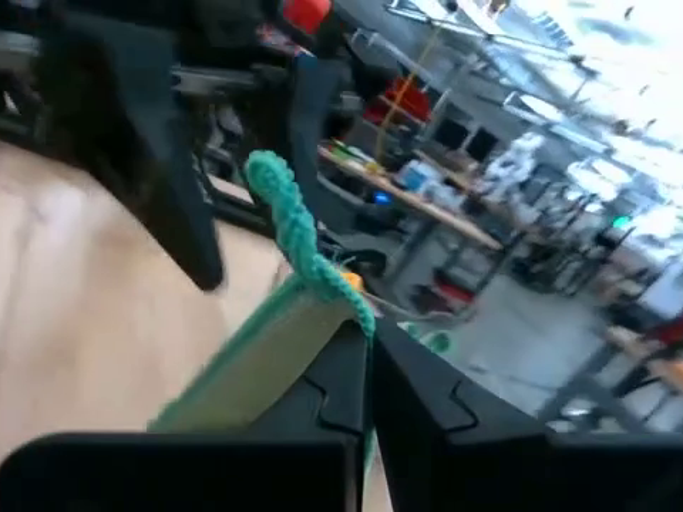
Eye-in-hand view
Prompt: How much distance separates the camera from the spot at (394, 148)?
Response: Seen from the camera, the spot at (394, 148) lies at a depth of 3.219 m.

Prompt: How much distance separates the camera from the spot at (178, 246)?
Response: Seen from the camera, the spot at (178, 246) lies at a depth of 0.144 m.

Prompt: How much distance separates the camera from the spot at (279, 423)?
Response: Seen from the camera, the spot at (279, 423) lies at a depth of 0.060 m.

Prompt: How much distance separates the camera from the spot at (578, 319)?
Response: Seen from the camera, the spot at (578, 319) lies at a depth of 4.932 m.

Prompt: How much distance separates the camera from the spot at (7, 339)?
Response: Seen from the camera, the spot at (7, 339) lies at a depth of 0.306 m.

